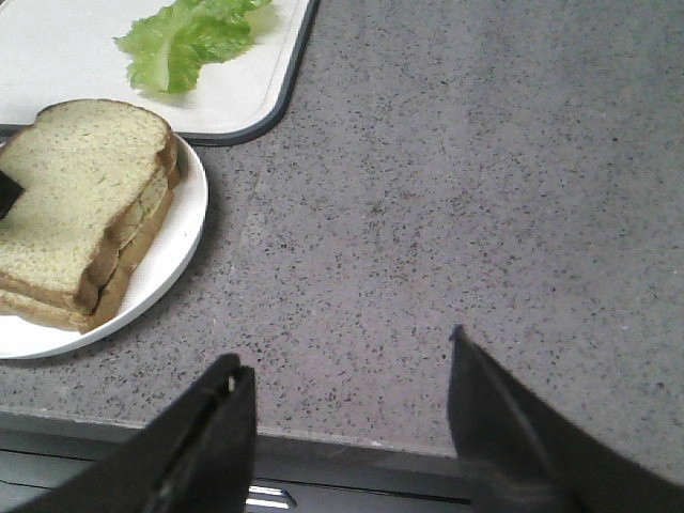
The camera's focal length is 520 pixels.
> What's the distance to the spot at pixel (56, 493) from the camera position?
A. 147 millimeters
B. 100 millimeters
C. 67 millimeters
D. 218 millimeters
C
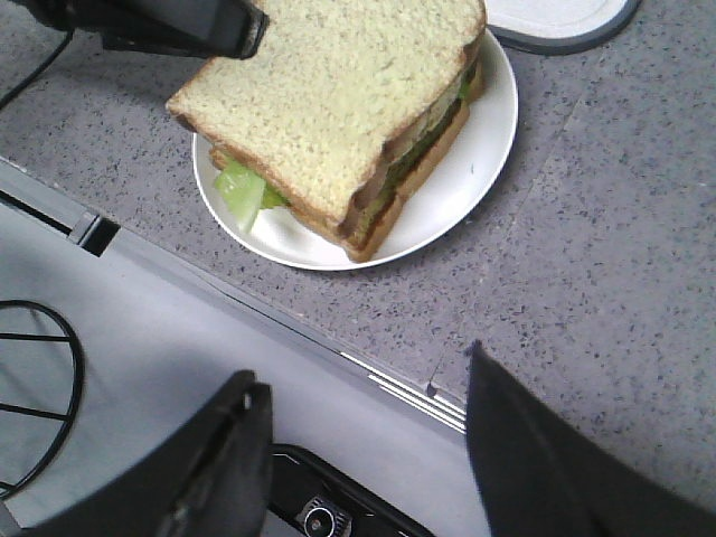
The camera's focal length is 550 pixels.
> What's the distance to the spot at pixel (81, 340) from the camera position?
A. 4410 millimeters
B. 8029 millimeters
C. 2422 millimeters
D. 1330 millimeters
D
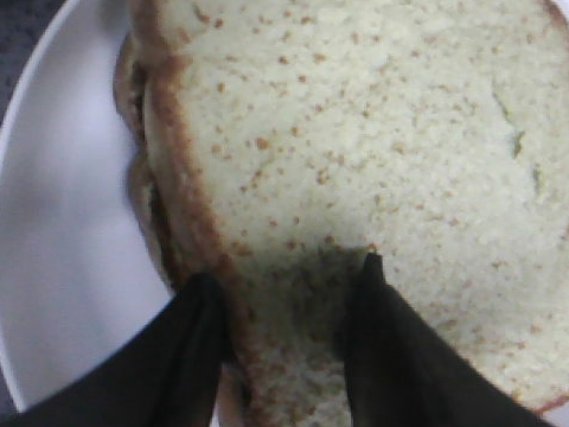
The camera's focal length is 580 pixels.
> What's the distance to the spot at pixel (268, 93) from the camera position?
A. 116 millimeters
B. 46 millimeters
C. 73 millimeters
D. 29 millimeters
A
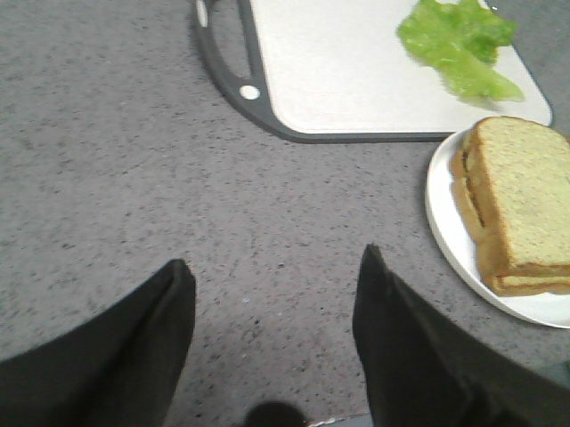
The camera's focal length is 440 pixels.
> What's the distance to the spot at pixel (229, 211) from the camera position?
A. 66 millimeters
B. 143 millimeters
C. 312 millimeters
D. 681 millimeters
C
